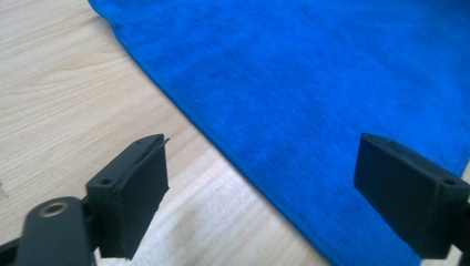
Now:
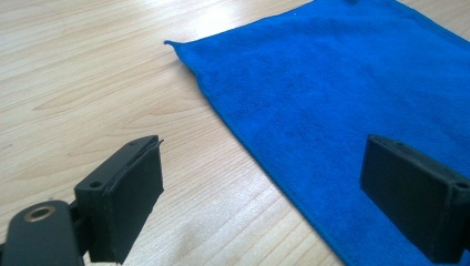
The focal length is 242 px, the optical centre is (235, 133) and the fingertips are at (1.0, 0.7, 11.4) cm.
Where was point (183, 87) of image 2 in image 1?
[101, 41]
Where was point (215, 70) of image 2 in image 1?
[138, 21]
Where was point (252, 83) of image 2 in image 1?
[176, 31]
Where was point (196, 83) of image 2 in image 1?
[113, 34]
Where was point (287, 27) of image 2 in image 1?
out of view
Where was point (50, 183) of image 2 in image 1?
out of view
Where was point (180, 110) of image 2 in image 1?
[96, 63]
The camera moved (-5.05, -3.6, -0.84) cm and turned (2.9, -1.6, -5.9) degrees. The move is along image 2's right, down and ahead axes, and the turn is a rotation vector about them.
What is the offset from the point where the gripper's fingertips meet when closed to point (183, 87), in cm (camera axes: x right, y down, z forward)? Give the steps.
Same point in image 1: (101, 41)
Lens distortion: small
Without the rotation = (101, 41) rotated by (-2.9, 1.6, 5.9) degrees = (121, 44)
Disparity in x = 121 - 183 = -62 px
Pixels from centre = 121 - 235 = -114 px
Depth = (focal length × move right - pixels from centre × move ahead) / disparity = (242 × (-5.05) - (-114) × (-0.84)) / (-62) = (-1222.1 - 95.76) / (-62) = -1317.86 / (-62) = 21.3 cm
Right of the camera = (x - centre x) × depth / focal length = (183 - 235) × 21.3 / 242 = -4.6 cm
Down from the camera = (y - centre y) × depth / focal length = (87 - 133) × 21.3 / 242 = -4.0 cm
Offset = (right, down, depth) - fingertips = (-4.6, -4.0, 21.3) - (1.0, 0.7, 11.4) = (-5.6, -4.7, 9.9) cm
Between the fingers? no
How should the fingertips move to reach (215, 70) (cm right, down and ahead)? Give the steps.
Same point in image 1: (138, 21)
Lens distortion: small
Without the rotation = (138, 21) rotated by (-2.9, 1.6, 5.9) degrees = (159, 28)
Disparity in x = 159 - 215 = -56 px
Pixels from centre = 159 - 235 = -76 px
Depth = (focal length × move right - pixels from centre × move ahead) / disparity = (242 × (-5.05) - (-76) × (-0.84)) / (-56) = (-1222.1 - 63.84) / (-56) = -1285.94 / (-56) = 23.0 cm
Right of the camera = (x - centre x) × depth / focal length = (215 - 235) × 23.0 / 242 = -1.9 cm
Down from the camera = (y - centre y) × depth / focal length = (70 - 133) × 23.0 / 242 = -6.0 cm
Offset = (right, down, depth) - fingertips = (-1.9, -6.0, 23.0) - (1.0, 0.7, 11.4) = (-2.9, -6.7, 11.6) cm
Between the fingers? no
